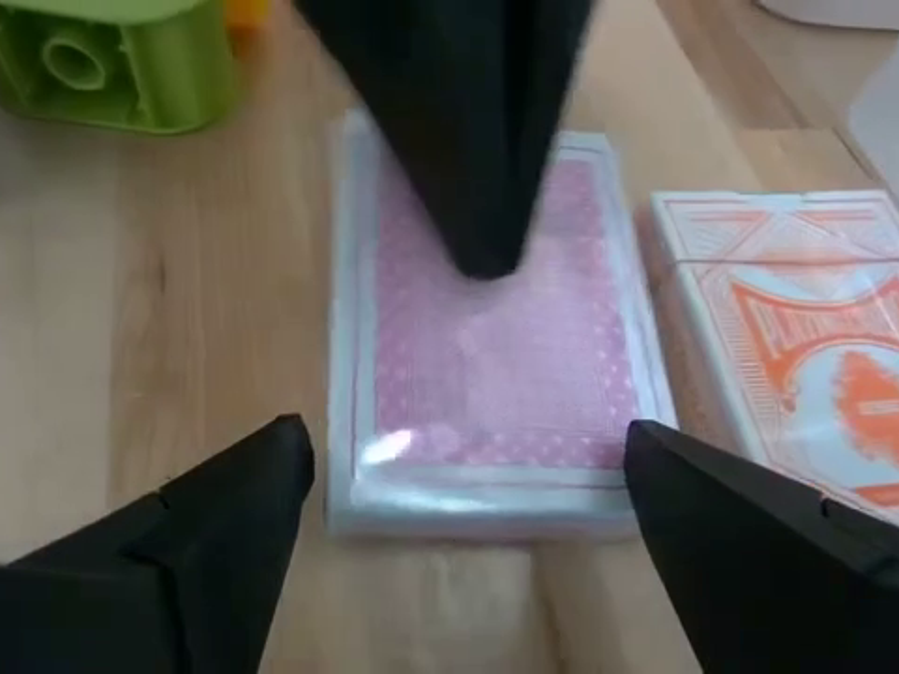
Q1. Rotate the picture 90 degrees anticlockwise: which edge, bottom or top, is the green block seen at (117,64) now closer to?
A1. bottom

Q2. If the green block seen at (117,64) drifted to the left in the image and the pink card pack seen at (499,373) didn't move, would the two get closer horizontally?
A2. no

